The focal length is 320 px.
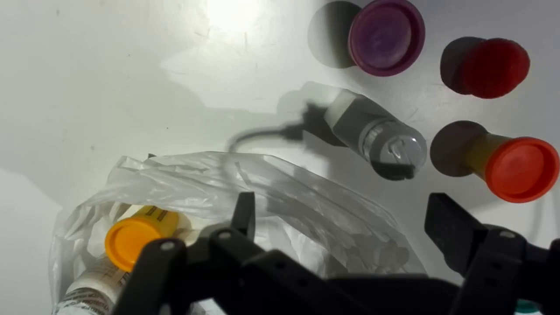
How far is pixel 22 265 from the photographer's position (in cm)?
34.5

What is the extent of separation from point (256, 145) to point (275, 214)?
2.74 inches

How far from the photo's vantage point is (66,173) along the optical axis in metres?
0.31

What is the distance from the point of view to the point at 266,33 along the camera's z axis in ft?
0.89

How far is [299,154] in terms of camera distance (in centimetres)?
30.0

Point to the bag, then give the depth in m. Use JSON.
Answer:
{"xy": [183, 186], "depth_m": 0.258}

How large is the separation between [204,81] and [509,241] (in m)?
0.25

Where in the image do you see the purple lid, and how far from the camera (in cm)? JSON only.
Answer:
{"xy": [387, 37], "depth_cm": 22.0}

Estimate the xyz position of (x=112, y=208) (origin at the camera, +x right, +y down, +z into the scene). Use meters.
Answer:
(-0.158, 0.046, 0.301)

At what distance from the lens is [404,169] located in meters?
0.18

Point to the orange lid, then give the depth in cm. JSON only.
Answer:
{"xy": [523, 170], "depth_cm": 24.6}

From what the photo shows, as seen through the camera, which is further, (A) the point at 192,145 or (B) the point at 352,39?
(A) the point at 192,145

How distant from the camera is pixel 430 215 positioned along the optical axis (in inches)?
6.14

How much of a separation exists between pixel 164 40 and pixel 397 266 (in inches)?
10.70

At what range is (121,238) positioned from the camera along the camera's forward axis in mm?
271

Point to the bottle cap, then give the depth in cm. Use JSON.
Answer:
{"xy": [399, 146], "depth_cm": 17.8}

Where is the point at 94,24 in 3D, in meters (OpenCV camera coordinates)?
(-0.158, -0.115, 0.272)

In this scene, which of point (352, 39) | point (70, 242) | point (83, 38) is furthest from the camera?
point (70, 242)

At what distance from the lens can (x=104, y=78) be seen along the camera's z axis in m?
0.28

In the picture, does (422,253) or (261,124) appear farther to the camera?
(422,253)

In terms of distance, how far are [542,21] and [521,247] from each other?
247 mm
